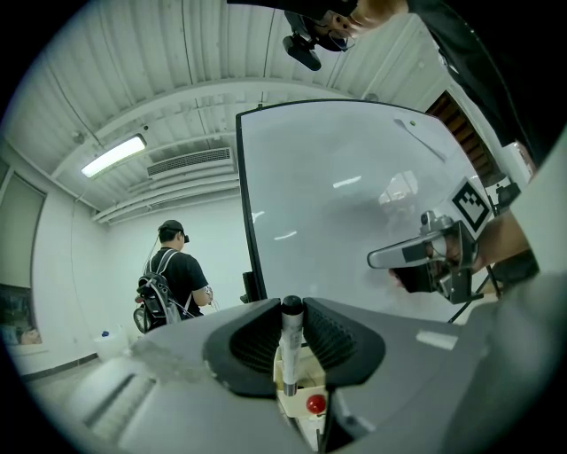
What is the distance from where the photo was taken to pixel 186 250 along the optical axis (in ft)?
6.57

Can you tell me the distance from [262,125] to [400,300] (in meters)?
0.64

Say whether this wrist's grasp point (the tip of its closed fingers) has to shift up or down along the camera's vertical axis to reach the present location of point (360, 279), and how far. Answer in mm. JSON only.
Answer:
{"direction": "down", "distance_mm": 54}

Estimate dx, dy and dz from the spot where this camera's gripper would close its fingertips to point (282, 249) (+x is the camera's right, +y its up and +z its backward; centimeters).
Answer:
(-1.5, 1.0, -17.0)

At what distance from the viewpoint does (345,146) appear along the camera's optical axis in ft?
1.11

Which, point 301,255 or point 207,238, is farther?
point 207,238

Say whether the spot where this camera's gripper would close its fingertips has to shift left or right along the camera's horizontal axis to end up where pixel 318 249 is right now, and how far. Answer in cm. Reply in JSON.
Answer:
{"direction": "right", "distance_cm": 6.1}

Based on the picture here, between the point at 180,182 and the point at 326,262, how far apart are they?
2.40m

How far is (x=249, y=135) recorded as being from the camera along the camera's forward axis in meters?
0.38

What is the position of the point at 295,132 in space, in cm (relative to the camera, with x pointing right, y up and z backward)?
(3.1, 30.2, -36.5)

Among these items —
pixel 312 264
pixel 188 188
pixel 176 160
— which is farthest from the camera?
pixel 188 188

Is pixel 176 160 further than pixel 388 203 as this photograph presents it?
Yes

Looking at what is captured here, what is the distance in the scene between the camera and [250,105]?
1.21 metres

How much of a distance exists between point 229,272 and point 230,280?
131 mm

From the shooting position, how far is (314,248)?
277 mm

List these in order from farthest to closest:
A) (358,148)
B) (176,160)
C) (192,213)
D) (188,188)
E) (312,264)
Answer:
(192,213), (188,188), (176,160), (358,148), (312,264)

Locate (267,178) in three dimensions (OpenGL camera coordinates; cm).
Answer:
(-4.5, 12.8, -32.6)

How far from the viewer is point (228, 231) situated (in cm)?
218.5

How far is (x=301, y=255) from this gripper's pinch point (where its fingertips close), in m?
0.17

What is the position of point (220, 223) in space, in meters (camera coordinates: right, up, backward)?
(-1.142, 0.105, -2.199)

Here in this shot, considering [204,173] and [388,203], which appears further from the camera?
[204,173]

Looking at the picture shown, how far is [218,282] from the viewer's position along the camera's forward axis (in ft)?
6.48

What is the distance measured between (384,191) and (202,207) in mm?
2636

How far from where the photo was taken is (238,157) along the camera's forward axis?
35.1 cm

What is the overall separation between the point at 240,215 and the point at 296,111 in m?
2.05

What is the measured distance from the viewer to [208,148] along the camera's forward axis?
1610 mm

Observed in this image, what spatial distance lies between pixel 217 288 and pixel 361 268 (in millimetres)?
2300
